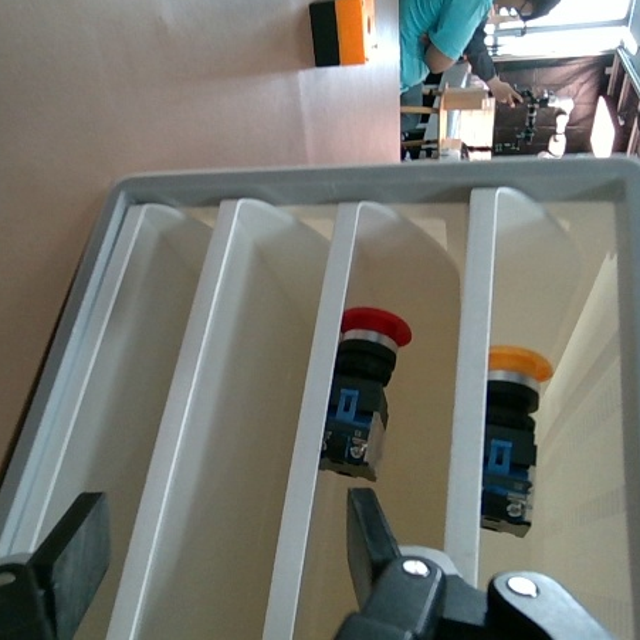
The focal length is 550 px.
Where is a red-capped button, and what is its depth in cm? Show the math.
Pixel: (372, 386)
Endpoints: (344, 474), (380, 310)
Span in pixels = √((380 − 344)² + (474 − 310)²) = 168 px
Actual span ≈ 7.9 cm
Distance from the camera = focal length × actual span ÷ span in pixels = 550 × 7.9 ÷ 168 = 25.9 cm
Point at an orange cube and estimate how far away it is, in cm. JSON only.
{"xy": [346, 26], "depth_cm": 66.7}
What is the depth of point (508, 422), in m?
0.245
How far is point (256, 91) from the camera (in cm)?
54.2
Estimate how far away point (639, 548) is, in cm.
19.3
